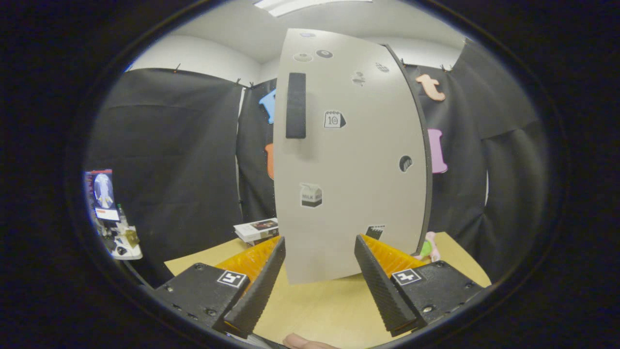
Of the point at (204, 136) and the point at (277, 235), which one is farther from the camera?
It would be the point at (204, 136).
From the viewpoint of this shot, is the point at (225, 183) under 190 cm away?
Yep.
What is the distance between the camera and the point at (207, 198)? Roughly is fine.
The point at (207, 198) sits about 85 cm away.
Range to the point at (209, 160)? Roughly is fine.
Around 89 cm.
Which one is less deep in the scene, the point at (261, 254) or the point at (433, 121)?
The point at (261, 254) is closest.
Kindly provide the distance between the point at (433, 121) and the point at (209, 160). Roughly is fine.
The distance is about 151 cm.
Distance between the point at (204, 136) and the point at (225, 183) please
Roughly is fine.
About 42 cm.
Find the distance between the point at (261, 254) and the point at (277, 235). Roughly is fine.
Approximately 65 cm.
